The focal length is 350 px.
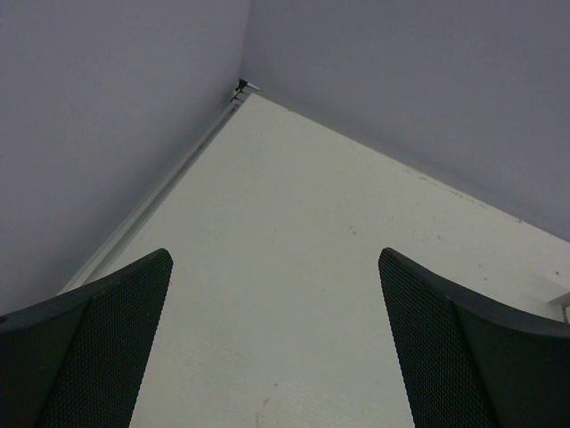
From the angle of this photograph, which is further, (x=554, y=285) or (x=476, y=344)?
(x=554, y=285)

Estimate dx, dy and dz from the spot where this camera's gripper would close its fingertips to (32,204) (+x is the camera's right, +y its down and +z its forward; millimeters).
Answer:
(-256, -37, 204)

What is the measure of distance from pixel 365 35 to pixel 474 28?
18.1 cm

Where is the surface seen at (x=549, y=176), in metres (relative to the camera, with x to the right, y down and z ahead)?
(0.532, -0.082, 0.706)

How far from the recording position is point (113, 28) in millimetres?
351

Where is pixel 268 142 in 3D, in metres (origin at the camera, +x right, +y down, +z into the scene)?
(-0.044, -0.147, 0.689)

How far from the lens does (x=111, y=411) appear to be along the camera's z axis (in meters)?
0.10

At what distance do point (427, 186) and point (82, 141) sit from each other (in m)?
0.63

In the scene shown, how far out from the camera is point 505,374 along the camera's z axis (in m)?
0.06

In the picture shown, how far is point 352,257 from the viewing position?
58.0 centimetres

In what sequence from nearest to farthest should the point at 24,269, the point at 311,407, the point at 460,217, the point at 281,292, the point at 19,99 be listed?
the point at 19,99, the point at 24,269, the point at 311,407, the point at 281,292, the point at 460,217

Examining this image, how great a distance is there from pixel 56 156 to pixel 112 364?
13.12 inches

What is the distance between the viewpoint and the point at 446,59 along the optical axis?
618mm

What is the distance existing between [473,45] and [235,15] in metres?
0.42

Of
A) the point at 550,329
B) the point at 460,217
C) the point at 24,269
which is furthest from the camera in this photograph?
the point at 460,217

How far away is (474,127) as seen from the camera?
2.260 ft

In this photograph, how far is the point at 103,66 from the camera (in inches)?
14.26

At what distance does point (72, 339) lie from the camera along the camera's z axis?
0.269ft

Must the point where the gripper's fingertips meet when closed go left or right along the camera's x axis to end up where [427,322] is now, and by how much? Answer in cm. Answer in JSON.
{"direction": "right", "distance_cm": 4.8}

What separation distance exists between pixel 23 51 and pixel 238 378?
15.48 inches

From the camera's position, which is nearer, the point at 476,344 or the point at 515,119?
the point at 476,344

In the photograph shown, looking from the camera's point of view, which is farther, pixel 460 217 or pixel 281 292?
pixel 460 217

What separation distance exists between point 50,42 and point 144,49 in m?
0.14

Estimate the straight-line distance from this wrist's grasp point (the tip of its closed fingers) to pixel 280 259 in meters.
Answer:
0.40

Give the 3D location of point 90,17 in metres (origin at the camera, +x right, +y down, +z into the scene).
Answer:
(-0.185, -0.184, 0.318)

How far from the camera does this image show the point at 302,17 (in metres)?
0.66

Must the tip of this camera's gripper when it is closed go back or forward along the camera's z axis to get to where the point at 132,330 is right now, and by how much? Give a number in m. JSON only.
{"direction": "back", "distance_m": 0.035}
